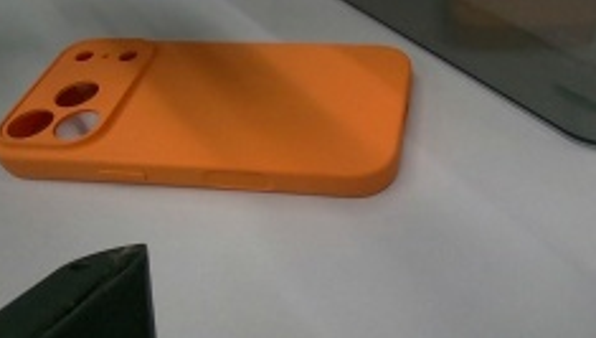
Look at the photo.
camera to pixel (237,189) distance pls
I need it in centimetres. 20
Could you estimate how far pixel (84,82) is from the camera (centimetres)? 23
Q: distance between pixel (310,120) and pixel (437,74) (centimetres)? 6
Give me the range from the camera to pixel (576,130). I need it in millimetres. 186
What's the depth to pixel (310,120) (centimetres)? 20
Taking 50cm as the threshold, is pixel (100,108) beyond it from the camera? No.
